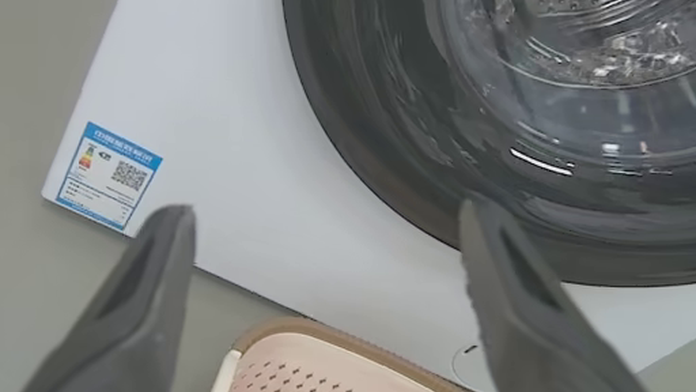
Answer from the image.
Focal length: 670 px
As seen in the photo, which lies farther from the camera: the spot at pixel (142, 161) or the spot at pixel (464, 97)?
the spot at pixel (142, 161)
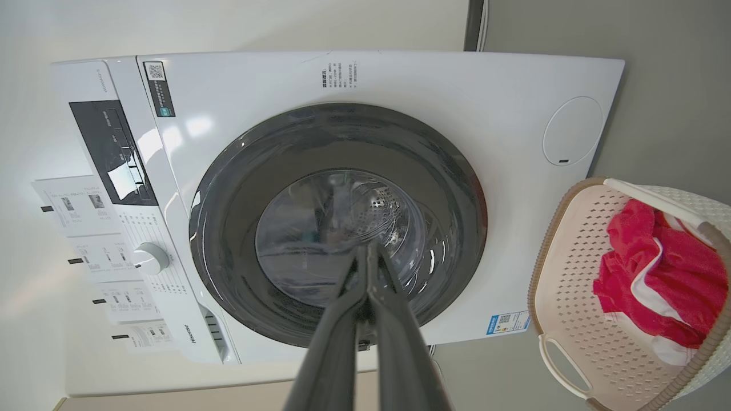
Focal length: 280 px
As seen in the photo, which lies farther from the camera: the spot at pixel (438, 95) or the spot at pixel (520, 327)?
the spot at pixel (520, 327)
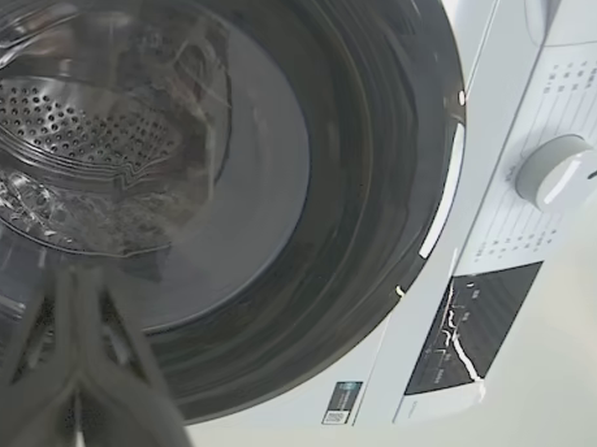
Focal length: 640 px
As seen in the photo, which lies farther from the camera: the spot at pixel (428, 165) or the spot at pixel (459, 386)?
the spot at pixel (459, 386)
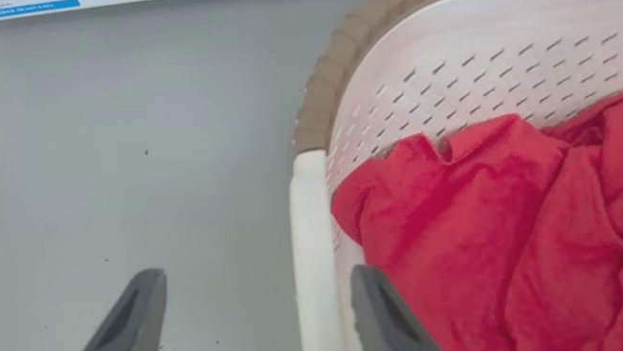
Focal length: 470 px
As seen in the photo, which lies farther from the camera: the spot at pixel (609, 294) or the spot at pixel (68, 45)?
the spot at pixel (68, 45)
